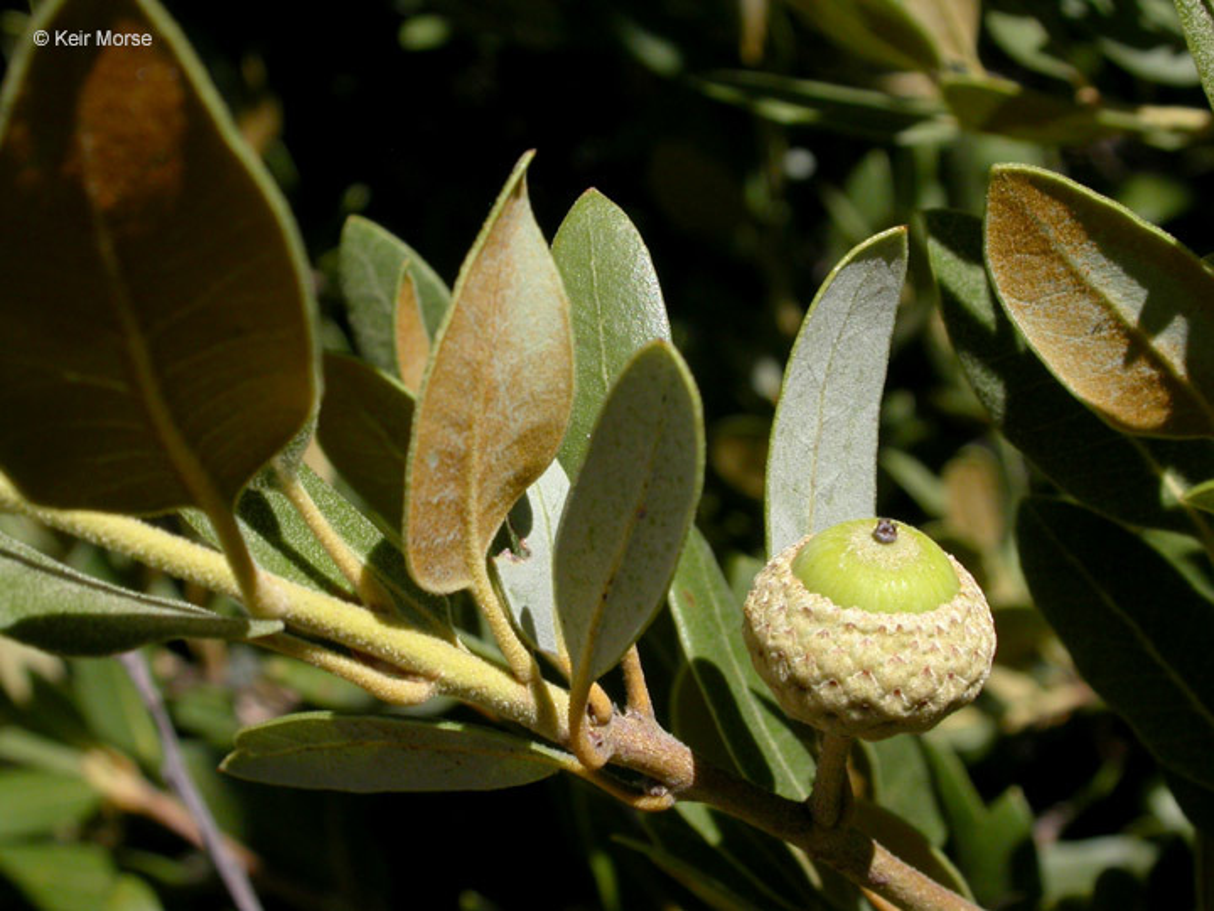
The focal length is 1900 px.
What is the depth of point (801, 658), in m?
0.140
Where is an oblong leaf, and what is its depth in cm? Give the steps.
Pixel: (489, 397)
Edges: (442, 592), (530, 157)
Size in the image = √((530 - 442)² + (592 - 157)²) = 444 px
Real size ≈ 3.1 cm
Depth = focal length · real size / size in the image = 1900 · 3.1 / 444 = 13.3 cm
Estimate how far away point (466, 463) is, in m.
0.132
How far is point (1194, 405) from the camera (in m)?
0.152
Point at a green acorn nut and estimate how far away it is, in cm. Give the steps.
Pixel: (870, 630)
Edges: (746, 609), (992, 650)
Size in the image = √((992 - 746)² + (650 - 609)²) = 249 px
Real size ≈ 1.8 cm
Depth = focal length · real size / size in the image = 1900 · 1.8 / 249 = 13.7 cm
